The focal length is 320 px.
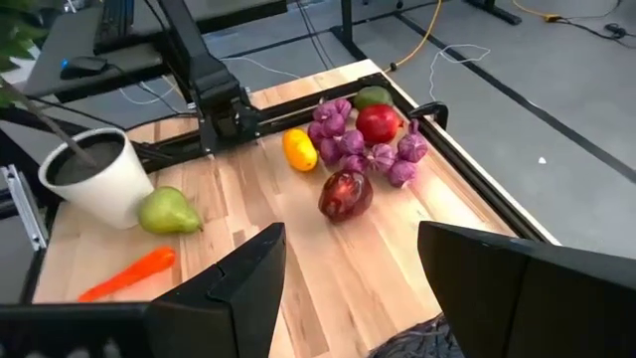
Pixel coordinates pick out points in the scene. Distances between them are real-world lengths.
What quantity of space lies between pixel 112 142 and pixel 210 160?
178mm

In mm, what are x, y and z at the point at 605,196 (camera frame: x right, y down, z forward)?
(1390, 86, 1568)

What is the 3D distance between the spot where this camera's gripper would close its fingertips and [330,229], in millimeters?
420

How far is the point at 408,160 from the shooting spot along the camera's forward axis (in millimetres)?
552

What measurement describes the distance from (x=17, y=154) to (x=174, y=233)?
30.0cm

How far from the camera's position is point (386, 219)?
52.6 cm

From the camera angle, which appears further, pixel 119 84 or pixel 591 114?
pixel 591 114

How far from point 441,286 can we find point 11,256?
74.6 cm

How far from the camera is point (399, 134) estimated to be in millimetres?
658

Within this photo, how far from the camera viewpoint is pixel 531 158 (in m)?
1.772

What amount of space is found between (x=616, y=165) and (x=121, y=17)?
7.702 ft

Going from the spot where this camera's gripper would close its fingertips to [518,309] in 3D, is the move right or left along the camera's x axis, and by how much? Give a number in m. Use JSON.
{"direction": "right", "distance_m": 0.027}

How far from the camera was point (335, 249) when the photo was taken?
49.8 cm

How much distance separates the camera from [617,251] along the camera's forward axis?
1381 mm

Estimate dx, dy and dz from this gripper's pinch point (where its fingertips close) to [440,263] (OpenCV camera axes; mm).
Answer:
(22, 5, -20)

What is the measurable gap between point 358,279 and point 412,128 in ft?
1.044

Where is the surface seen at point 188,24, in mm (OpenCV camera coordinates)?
(-245, -278, 571)

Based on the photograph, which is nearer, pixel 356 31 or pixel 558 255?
pixel 558 255

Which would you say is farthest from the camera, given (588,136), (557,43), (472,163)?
(557,43)

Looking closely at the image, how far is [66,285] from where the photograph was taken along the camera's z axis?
1.646ft

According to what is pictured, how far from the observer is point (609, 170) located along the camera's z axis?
167.0cm

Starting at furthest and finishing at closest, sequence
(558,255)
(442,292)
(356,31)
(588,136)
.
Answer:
1. (356,31)
2. (588,136)
3. (442,292)
4. (558,255)

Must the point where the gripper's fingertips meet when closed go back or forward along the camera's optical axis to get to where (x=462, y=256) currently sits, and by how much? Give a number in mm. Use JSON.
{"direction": "back", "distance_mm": 30}

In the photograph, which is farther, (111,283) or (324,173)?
(324,173)

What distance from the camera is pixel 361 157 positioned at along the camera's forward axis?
561 mm

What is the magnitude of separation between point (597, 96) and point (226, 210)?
8.337 ft

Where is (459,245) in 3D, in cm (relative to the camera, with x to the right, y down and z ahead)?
(3.4, 1.7, 8.2)
